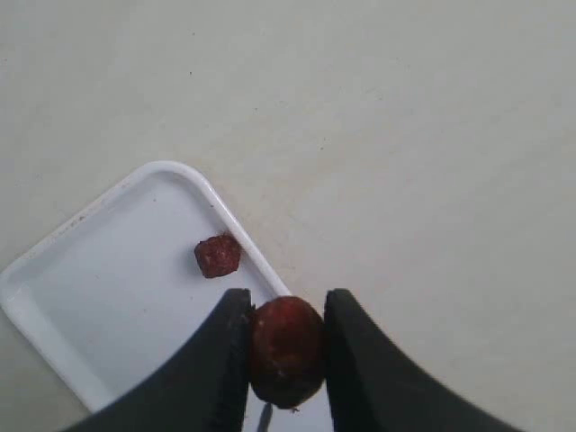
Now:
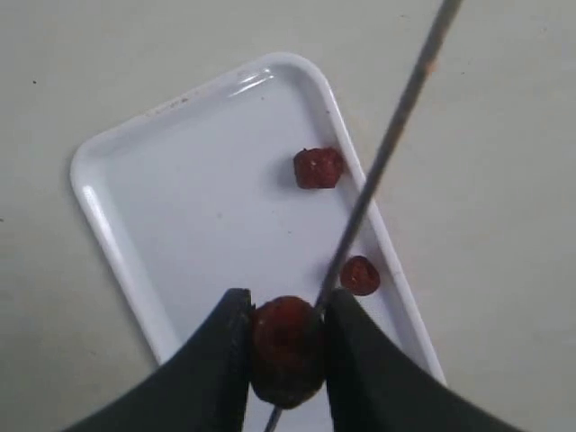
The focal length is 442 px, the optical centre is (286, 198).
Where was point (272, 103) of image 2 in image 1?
[162, 203]
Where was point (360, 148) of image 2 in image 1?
[252, 229]
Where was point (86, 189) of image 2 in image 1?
[19, 311]
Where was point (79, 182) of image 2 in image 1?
[10, 307]
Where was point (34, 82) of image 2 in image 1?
out of view
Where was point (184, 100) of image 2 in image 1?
[81, 218]
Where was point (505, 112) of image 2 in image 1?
[368, 175]
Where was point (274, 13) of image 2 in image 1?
[142, 124]
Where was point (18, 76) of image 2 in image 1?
out of view
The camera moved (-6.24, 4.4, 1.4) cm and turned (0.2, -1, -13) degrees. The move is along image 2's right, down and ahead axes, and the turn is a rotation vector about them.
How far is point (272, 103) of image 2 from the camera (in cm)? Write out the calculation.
Match in image 1: (162, 203)
Lens distortion: small
Corrected for the turn = (162, 203) rotated by (-0.2, 1, 13) degrees = (172, 177)
Disparity in x = 172 - 272 = -100 px
Pixels from centre = 172 - 286 = -114 px
Depth = (focal length * move right - pixels from centre * move ahead) / disparity = (442 * (-6.24) - (-114) * 1.4) / (-100) = (-2758.08 - (-159.6)) / (-100) = -2598.48 / (-100) = 26.0 cm
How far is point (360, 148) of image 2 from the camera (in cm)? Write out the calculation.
Match in image 1: (252, 229)
Lens distortion: small
Corrected for the turn = (252, 229) rotated by (-0.2, 1, 13) degrees = (253, 223)
Disparity in x = 253 - 360 = -107 px
Pixels from centre = 253 - 286 = -33 px
Depth = (focal length * move right - pixels from centre * move ahead) / disparity = (442 * (-6.24) - (-33) * 1.4) / (-107) = (-2758.08 - (-46.2)) / (-107) = -2711.88 / (-107) = 25.3 cm
